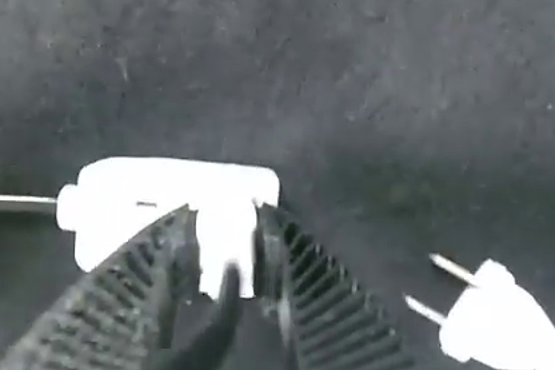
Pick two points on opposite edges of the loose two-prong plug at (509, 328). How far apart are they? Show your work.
True size: about 2.1 cm
Endpoints: (479, 361), (536, 301)
Apparent size = sqrt((536 - 479)^2 + (361 - 301)^2) = 83 px
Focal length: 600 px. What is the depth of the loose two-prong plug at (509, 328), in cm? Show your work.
Distance from the camera = focal length * true size / apparent size = 600 * 2.1 / 83 = 15.2 cm
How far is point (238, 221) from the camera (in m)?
0.127
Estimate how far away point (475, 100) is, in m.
0.149
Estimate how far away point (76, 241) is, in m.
0.170
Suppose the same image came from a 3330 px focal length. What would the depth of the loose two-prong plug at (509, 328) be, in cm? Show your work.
Distance from the camera = focal length * true size / apparent size = 3330 * 2.1 / 83 = 84.3 cm
